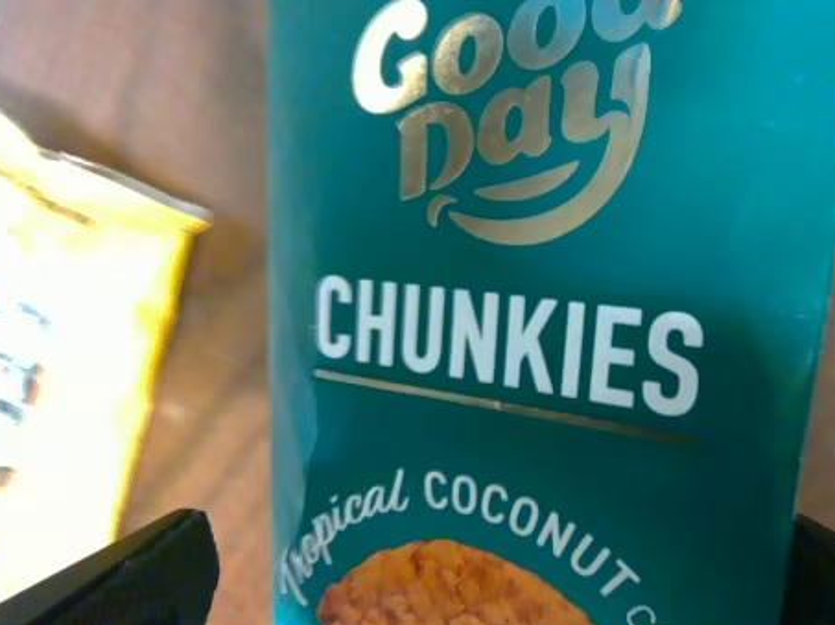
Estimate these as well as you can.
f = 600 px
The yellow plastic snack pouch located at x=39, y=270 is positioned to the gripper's left.
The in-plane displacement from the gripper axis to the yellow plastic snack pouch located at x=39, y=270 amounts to 111 mm left and 21 mm up.
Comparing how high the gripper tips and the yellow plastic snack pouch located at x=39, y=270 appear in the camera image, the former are lower.
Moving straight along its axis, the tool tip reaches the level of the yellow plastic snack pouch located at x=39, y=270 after 69 mm.
